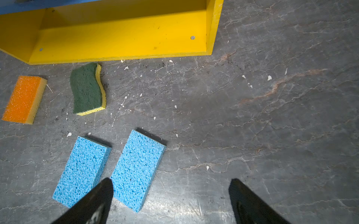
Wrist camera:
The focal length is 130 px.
Input: Across and up/down, how far is the wavy green sponge at pixel (87, 89) from where the TCP is pointing? A rough figure will do.
Output: left by 197 millimetres, up by 3 millimetres
Input: How far does the TCP still need to travel forward to reach the level of the wavy green sponge at pixel (87, 89)? A rough figure will do.
Output: 213 millimetres
